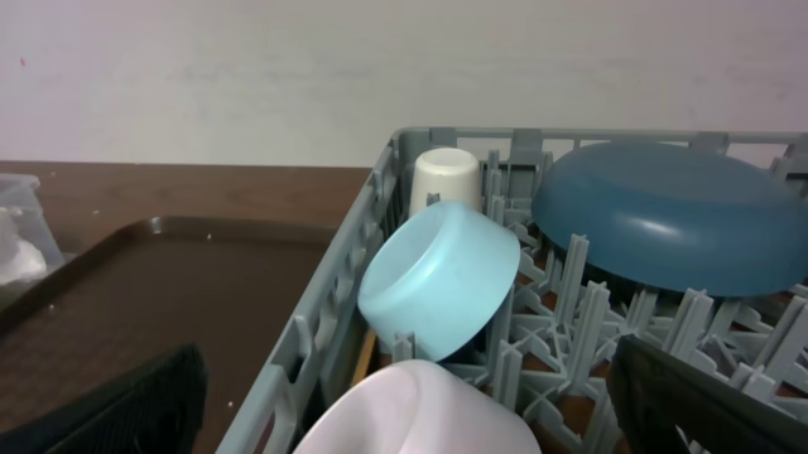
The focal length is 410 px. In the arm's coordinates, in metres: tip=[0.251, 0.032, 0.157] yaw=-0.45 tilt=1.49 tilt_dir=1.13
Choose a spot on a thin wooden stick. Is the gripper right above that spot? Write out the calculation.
Thin wooden stick: at (364, 357)
Where the gripper would land: below the picture
Gap right in the picture ≈ -0.036 m
Gap up in the picture ≈ 0.140 m
Picture right, in the arm's axes = (cos(yaw), sin(yaw)) = (cos(-0.45), sin(-0.45)) = (0.900, -0.435)
Picture up, in the arm's axes = (-sin(yaw), cos(yaw)) = (0.435, 0.900)
Move = gap right · picture right + gap up · picture up = -0.036 · (0.900, -0.435) + 0.140 · (0.435, 0.900) = (0.029, 0.142) m
Goal = tip + move = (0.251, 0.032) + (0.029, 0.142) = (0.280, 0.174) m
Length of the move = √(0.029² + 0.142²) = 0.145 m
Lined up (within 0.02 m)? 0.145 ≥ 0.02, so no
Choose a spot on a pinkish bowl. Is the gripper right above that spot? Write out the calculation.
Pinkish bowl: at (417, 410)
Where the gripper would land: below the picture
Gap right in the picture ≈ 0.002 m
Gap up in the picture ≈ 0.038 m
Picture right, in the arm's axes = (cos(yaw), sin(yaw)) = (cos(-0.45), sin(-0.45)) = (0.900, -0.435)
Picture up, in the arm's axes = (-sin(yaw), cos(yaw)) = (0.435, 0.900)
Move = gap right · picture right + gap up · picture up = 0.002 · (0.900, -0.435) + 0.038 · (0.435, 0.900) = (0.018, 0.033) m
Goal = tip + move = (0.251, 0.032) + (0.018, 0.033) = (0.269, 0.065) m
Length of the move = √(0.018² + 0.033²) = 0.038 m
Lined up (within 0.02 m)? 0.038 ≥ 0.02, so no
